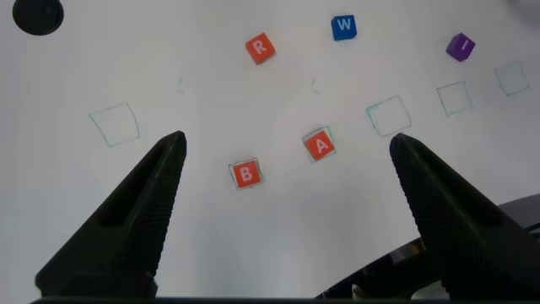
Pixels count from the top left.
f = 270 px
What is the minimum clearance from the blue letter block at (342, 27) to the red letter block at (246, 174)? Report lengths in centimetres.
Around 21 cm
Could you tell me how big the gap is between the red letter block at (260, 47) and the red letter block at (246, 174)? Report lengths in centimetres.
Around 13 cm
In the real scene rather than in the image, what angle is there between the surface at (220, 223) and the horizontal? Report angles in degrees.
Around 0°
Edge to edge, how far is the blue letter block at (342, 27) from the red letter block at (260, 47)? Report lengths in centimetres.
Around 9 cm
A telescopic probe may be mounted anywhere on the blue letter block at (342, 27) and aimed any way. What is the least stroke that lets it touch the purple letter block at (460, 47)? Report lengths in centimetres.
Around 15 cm
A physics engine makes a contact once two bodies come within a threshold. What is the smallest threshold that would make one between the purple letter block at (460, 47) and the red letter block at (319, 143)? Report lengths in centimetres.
Around 23 cm
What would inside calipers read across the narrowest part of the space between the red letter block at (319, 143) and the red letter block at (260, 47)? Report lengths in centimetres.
Around 12 cm
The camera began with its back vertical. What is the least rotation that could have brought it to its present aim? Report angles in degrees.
Around 81°
